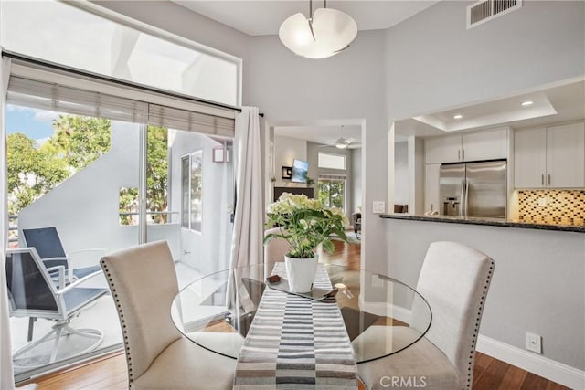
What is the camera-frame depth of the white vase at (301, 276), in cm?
145.4
